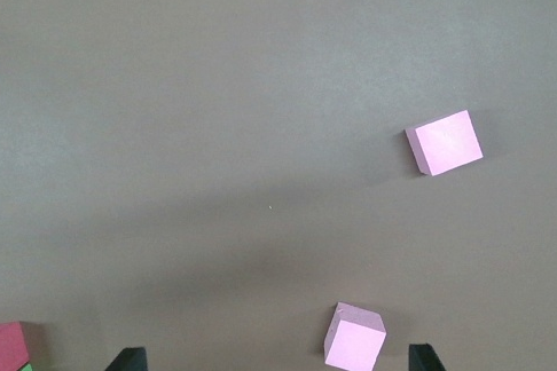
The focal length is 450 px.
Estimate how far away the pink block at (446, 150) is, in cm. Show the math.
Actual span ≈ 5.7 cm
Edge pixels: (436, 121), (452, 167)
Apparent span = √((452 - 436)² + (167 - 121)²) = 49 px
Depth = focal length · actual span / apparent span = 450 · 5.7 / 49 = 52.3 cm
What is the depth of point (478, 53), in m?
0.55
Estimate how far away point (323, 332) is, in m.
0.60
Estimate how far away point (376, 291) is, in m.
0.59
